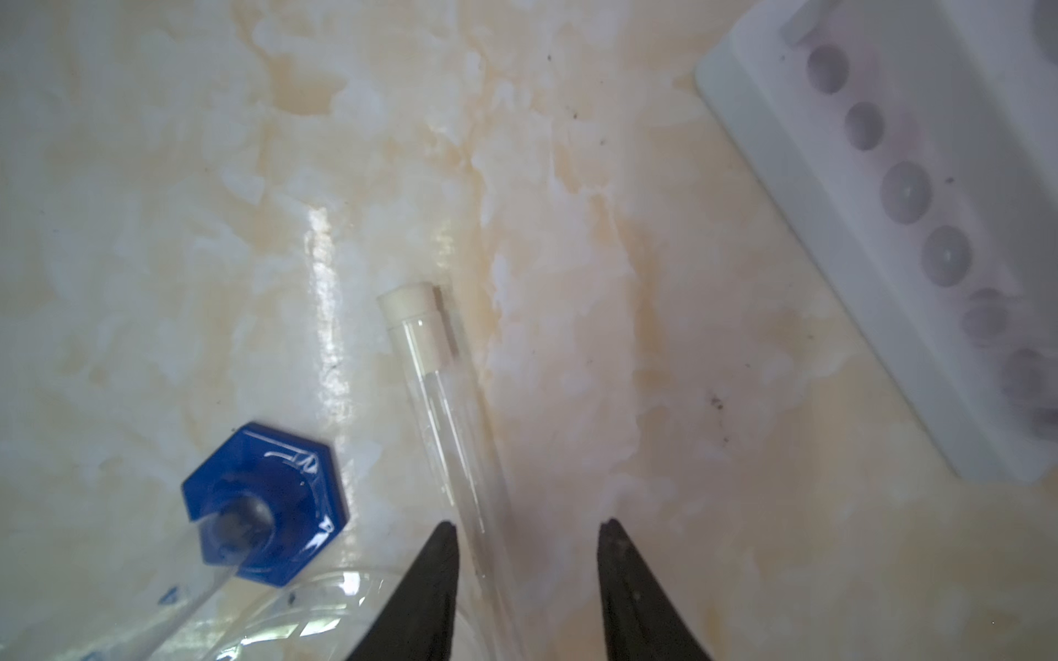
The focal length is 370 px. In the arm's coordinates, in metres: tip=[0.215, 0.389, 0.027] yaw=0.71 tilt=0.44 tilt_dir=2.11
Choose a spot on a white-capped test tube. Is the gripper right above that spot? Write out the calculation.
White-capped test tube: at (442, 389)
Spot straight below the gripper: (517, 503)
Error right in the image: about -0.022 m
Error up in the image: about 0.034 m
Image right, in the arm's axes = (cos(yaw), sin(yaw)) = (cos(0.71), sin(0.71)) = (0.758, 0.652)
Image up, in the arm's axes = (-sin(yaw), cos(yaw)) = (-0.652, 0.758)
Move = error right * image right + error up * image up = -0.022 * (0.758, 0.652) + 0.034 * (-0.652, 0.758) = (-0.039, 0.011) m
New position = tip + move = (0.215, 0.389) + (-0.039, 0.011) = (0.176, 0.400) m
Length of the move = sqrt((-0.039)^2 + 0.011^2) = 0.041 m
Lined up (within 0.02 m)? 0.041 >= 0.02, so no
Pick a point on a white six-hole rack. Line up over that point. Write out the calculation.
White six-hole rack: at (894, 218)
Spot straight below the gripper: (517, 503)
Error right in the image: about 0.100 m
Error up in the image: about 0.078 m
Image right, in the arm's axes = (cos(yaw), sin(yaw)) = (cos(0.71), sin(0.71)) = (0.758, 0.652)
Image up, in the arm's axes = (-sin(yaw), cos(yaw)) = (-0.652, 0.758)
Move = error right * image right + error up * image up = 0.100 * (0.758, 0.652) + 0.078 * (-0.652, 0.758) = (0.025, 0.124) m
New position = tip + move = (0.215, 0.389) + (0.025, 0.124) = (0.240, 0.513) m
Length of the move = sqrt(0.025^2 + 0.124^2) = 0.126 m
Lined up before the move (within 0.02 m)? 0.126 >= 0.02, so no
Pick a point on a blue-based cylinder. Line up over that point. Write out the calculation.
Blue-based cylinder: at (265, 516)
Spot straight below the gripper: (517, 503)
Error right in the image: about -0.068 m
Error up in the image: about 0.004 m
Image right, in the arm's axes = (cos(yaw), sin(yaw)) = (cos(0.71), sin(0.71)) = (0.758, 0.652)
Image up, in the arm's axes = (-sin(yaw), cos(yaw)) = (-0.652, 0.758)
Move = error right * image right + error up * image up = -0.068 * (0.758, 0.652) + 0.004 * (-0.652, 0.758) = (-0.054, -0.041) m
New position = tip + move = (0.215, 0.389) + (-0.054, -0.041) = (0.161, 0.348) m
Length of the move = sqrt((-0.054)^2 + (-0.041)^2) = 0.068 m
Lined up before the move (within 0.02 m)? 0.068 >= 0.02, so no
